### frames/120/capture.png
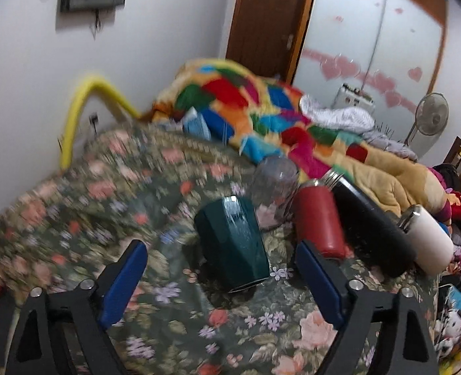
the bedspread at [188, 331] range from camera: 16.0cm
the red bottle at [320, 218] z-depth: 21.8cm
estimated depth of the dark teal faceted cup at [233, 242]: 18.2cm
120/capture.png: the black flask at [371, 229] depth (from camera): 23.3cm
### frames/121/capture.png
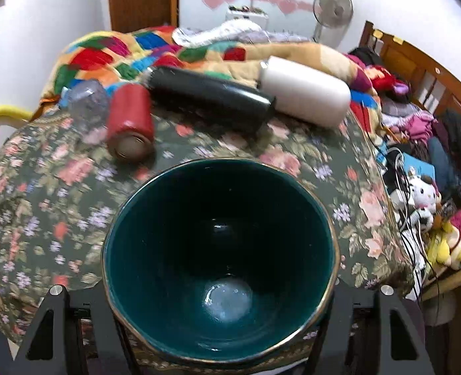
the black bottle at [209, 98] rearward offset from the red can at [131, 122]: 4.3cm
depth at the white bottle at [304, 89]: 23.7cm
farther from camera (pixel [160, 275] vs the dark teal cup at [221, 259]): The dark teal cup at [221, 259]
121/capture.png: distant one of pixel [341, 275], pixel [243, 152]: Pixel [243, 152]
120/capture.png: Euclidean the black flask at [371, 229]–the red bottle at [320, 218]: 9.9cm
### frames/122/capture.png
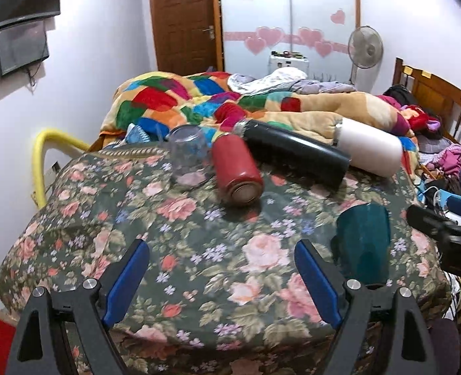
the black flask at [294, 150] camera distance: 29.1cm
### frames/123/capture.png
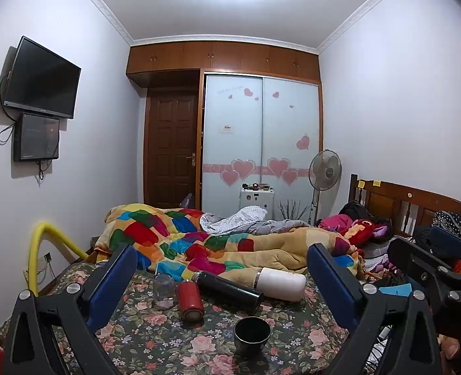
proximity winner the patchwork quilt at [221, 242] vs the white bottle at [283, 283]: The white bottle
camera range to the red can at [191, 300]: 41.8cm
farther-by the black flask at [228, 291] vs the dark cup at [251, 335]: 13.4cm
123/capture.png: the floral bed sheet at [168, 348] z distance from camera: 31.6cm
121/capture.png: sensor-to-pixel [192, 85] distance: 23.2cm
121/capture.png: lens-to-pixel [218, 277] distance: 12.7cm
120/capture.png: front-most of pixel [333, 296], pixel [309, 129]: Pixel [333, 296]
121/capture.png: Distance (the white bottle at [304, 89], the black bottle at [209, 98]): 12.8cm
